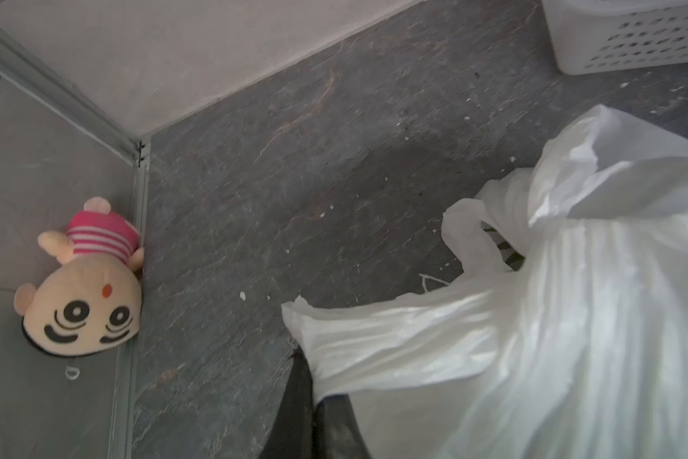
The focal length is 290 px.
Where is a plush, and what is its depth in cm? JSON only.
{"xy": [79, 314], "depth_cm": 31.7}
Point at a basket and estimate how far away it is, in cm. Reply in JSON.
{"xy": [630, 12], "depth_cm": 23.0}
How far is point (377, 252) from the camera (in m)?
0.313
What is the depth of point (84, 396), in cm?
34.6
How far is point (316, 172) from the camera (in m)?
0.380
